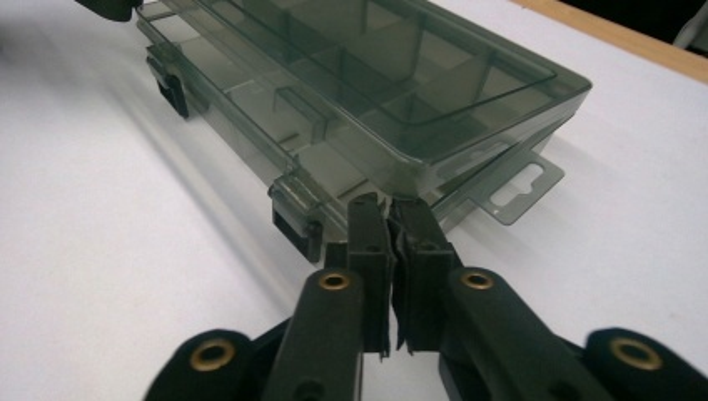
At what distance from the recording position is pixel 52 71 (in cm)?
22.3

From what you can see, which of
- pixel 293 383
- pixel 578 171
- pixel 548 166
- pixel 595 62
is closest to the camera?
pixel 293 383

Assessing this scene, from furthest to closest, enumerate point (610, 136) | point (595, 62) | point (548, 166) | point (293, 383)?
point (595, 62), point (610, 136), point (548, 166), point (293, 383)

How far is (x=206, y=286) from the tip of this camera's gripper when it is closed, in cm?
7.7

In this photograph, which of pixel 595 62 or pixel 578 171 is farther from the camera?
pixel 595 62

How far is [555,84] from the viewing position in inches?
6.57

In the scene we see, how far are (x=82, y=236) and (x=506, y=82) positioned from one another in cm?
20.4

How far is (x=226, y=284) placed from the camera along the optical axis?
0.142 metres

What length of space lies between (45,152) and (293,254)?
139 mm

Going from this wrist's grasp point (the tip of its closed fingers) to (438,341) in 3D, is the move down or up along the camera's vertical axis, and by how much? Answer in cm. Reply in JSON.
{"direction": "down", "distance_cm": 2.4}

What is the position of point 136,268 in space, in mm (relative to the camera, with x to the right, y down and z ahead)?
(-87, 27, 144)

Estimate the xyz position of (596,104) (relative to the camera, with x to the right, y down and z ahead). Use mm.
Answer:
(160, -63, 236)

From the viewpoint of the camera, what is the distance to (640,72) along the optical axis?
0.264 metres

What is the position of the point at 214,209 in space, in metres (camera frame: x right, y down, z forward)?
(-0.063, 0.004, 0.165)

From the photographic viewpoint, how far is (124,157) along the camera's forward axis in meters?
0.181

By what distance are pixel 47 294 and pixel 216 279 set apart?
6.1 centimetres

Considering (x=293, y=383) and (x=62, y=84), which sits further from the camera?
(x=62, y=84)

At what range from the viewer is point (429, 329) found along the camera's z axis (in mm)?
77

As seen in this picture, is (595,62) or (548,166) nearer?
(548,166)

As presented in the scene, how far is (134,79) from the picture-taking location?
22.3cm

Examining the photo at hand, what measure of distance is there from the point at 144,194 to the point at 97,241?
1.10 inches

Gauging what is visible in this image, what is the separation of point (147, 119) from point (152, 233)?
7.9 cm

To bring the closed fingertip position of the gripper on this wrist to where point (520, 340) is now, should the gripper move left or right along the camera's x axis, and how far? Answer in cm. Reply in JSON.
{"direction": "right", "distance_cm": 1.7}

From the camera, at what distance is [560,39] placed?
0.947ft

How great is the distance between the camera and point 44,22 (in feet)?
0.846

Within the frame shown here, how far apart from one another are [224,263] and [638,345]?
13.4 cm

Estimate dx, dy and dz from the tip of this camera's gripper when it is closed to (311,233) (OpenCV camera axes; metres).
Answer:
(-0.022, 0.004, 0.002)
